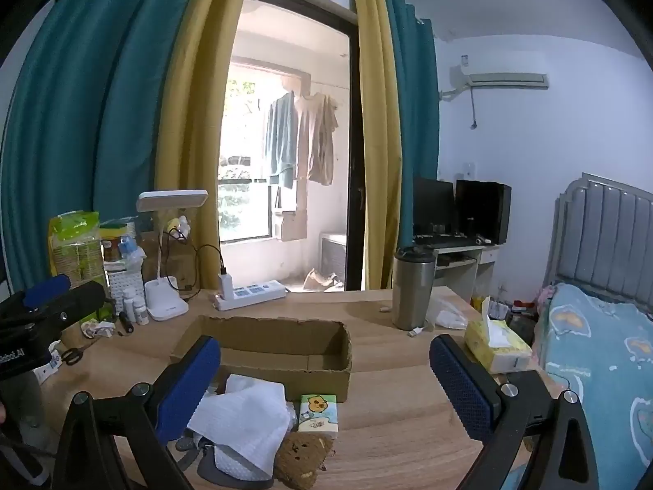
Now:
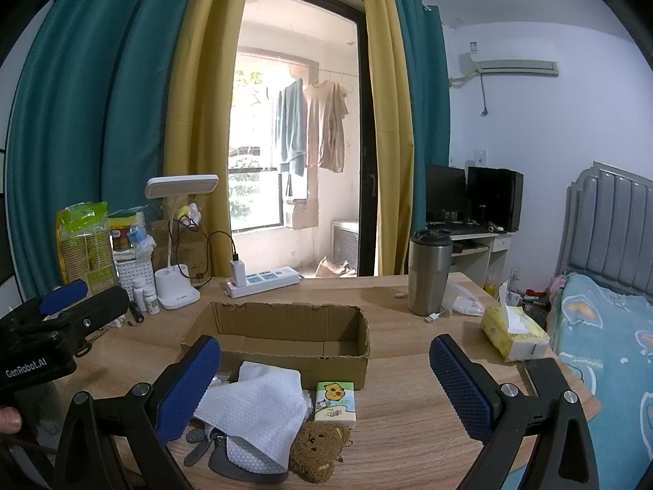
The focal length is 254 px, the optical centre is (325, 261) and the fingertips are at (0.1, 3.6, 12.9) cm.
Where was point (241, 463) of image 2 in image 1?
[228, 470]
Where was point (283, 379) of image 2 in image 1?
[268, 391]
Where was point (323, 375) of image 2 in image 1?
[307, 388]
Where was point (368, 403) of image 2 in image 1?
[350, 415]
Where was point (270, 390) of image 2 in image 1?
[255, 401]
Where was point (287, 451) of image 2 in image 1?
[272, 460]
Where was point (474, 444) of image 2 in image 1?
[455, 453]
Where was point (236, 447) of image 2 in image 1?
[223, 454]
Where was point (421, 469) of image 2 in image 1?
[402, 477]
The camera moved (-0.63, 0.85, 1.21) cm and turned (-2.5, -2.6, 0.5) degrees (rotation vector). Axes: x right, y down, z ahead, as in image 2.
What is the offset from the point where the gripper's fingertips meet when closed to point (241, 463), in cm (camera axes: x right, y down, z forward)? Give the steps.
Same point in image 1: (228, 470)
Lens distortion: too large to triangulate
Depth by eye ~ 17.8 cm
Right of the camera ~ -8.2 cm
Down from the camera ~ 19.6 cm
From the fingertips = (right, down, depth) - fingertips = (-8.2, 19.6, 17.8) - (0.1, 3.6, 12.9) = (-8.3, 16.0, 4.9) cm
Between the fingers? no
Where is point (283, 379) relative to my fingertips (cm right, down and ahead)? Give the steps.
Same point in image 1: (268, 391)
Lens distortion: too large to triangulate
Depth by eye ~ 24.5 cm
Right of the camera ~ -4.4 cm
Down from the camera ~ 12.4 cm
From the fingertips = (right, down, depth) - fingertips = (-4.4, 12.4, 24.5) - (0.1, 3.6, 12.9) = (-4.5, 8.8, 11.6) cm
Between the fingers? no
